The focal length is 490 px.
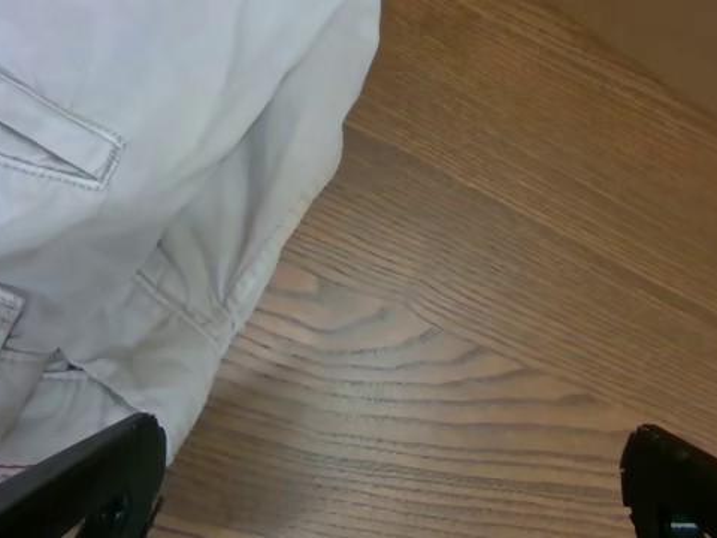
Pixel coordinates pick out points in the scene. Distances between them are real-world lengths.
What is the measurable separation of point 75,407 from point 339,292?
0.414ft

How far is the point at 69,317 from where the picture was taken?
6.45 inches

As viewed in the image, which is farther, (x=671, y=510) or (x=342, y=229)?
(x=342, y=229)

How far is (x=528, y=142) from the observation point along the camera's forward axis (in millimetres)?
312

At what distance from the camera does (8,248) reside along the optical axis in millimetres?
159

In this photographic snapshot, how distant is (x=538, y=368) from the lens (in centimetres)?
28.2

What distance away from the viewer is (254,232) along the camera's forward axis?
19.3 centimetres

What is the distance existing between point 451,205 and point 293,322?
0.380 ft

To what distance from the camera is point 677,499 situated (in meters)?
0.074

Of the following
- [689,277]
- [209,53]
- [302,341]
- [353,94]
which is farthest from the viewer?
[689,277]

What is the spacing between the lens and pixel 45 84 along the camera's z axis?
0.169 metres

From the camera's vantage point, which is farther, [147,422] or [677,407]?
[677,407]

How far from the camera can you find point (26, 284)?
15.8cm

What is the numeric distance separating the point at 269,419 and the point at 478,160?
7.58 inches

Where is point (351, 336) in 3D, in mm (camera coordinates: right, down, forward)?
(-3, 35, 254)

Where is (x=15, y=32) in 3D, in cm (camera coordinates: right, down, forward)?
(-11.3, -7.8, 16.9)

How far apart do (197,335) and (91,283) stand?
0.039m
